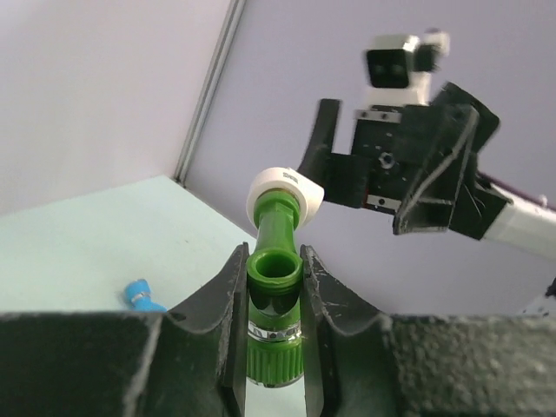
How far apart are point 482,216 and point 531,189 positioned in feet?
1.41

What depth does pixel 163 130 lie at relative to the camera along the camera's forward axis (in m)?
0.87

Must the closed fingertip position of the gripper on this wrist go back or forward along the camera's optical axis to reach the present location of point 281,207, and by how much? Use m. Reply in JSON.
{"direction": "forward", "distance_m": 0.048}

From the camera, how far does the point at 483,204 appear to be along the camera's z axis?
368 millimetres

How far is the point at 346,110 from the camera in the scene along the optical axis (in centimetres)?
79.3

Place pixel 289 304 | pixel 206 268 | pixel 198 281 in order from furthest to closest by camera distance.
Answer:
pixel 206 268 > pixel 198 281 > pixel 289 304

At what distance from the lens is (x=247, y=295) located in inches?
4.28

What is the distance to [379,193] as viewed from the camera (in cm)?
33.2

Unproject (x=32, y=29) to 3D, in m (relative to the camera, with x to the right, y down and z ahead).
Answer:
(-0.363, -0.265, 0.492)

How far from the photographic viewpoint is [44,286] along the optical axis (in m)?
0.53

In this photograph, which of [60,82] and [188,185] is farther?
[188,185]

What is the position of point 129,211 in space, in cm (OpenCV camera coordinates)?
(-34.8, 0.1, 77.5)

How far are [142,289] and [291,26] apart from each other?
658 millimetres

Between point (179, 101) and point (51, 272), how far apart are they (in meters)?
0.50

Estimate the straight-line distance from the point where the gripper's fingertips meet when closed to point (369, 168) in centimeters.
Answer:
20.2

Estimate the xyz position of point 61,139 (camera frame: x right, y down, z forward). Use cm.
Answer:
(-41.2, -13.4, 63.0)

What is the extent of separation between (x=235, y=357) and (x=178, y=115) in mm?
891

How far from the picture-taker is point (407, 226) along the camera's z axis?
248mm

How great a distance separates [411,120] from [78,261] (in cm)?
58.7

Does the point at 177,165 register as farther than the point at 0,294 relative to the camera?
Yes

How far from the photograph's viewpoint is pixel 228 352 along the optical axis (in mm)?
68

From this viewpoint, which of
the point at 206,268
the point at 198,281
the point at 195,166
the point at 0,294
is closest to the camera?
the point at 0,294

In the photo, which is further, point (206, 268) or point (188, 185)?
point (188, 185)

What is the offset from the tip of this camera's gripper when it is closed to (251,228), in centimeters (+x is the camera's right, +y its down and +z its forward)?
(-8.4, 3.4, 83.8)

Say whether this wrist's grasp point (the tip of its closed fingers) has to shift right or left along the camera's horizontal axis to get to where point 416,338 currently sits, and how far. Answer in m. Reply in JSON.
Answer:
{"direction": "right", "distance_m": 0.017}

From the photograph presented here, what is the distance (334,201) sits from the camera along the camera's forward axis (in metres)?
0.34

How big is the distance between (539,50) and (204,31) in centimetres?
69.1
